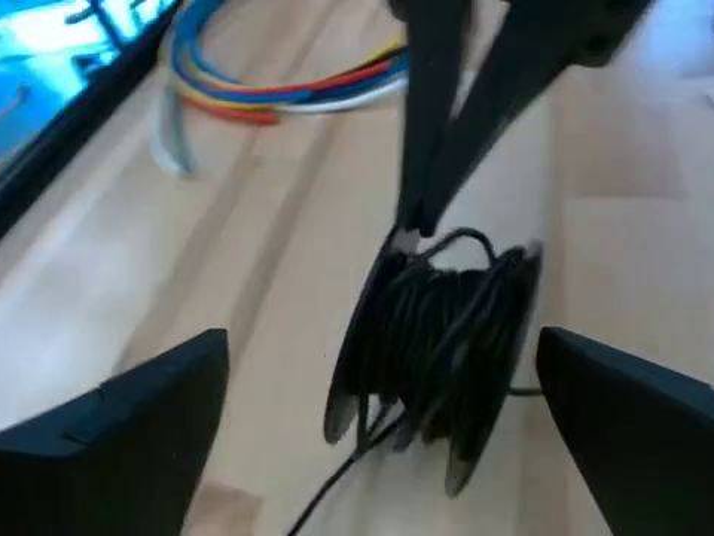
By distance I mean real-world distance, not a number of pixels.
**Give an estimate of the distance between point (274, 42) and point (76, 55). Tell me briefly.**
Straight-line distance, point (274, 42) to point (76, 55): 333.2 cm.

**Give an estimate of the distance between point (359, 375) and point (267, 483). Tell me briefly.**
Straight-line distance, point (359, 375) to point (267, 483): 6.1 cm.

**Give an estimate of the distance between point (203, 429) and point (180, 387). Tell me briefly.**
Straight-line distance, point (203, 429) to point (180, 387): 1.4 cm.

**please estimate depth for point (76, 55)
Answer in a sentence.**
From the lens, point (76, 55) is about 297.3 cm away.

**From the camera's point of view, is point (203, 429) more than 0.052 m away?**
yes

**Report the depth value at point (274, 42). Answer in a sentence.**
The estimated depth of point (274, 42) from the camera is 38.2 cm.

